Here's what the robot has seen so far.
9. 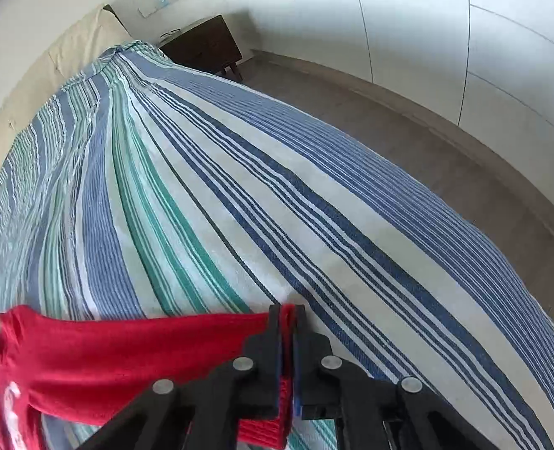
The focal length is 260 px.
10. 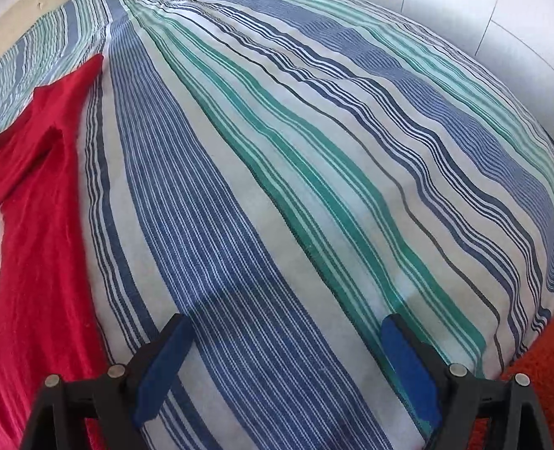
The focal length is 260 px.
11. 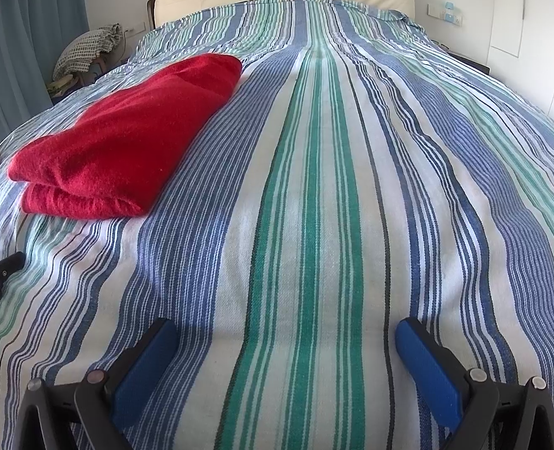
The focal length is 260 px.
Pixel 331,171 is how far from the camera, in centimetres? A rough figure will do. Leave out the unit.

14

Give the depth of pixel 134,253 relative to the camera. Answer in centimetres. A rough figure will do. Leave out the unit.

12

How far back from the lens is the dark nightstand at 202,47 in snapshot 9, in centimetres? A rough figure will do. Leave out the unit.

113

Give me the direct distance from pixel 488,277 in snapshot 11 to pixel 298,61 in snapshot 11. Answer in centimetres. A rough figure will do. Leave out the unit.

38

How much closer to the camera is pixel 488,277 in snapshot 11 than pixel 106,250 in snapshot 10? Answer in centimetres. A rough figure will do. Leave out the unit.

3

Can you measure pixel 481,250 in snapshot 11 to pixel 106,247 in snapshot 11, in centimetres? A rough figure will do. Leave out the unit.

21

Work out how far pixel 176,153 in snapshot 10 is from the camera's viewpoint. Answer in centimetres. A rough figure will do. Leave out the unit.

15

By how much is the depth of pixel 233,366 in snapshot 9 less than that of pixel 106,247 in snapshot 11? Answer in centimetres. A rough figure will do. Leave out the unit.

6

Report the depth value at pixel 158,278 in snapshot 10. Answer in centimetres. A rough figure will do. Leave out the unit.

12

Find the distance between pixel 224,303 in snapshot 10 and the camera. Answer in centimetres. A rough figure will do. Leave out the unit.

11

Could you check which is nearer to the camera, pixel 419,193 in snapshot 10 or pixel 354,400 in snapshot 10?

pixel 354,400 in snapshot 10

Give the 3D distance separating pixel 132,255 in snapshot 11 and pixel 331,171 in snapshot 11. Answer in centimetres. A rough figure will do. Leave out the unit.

12

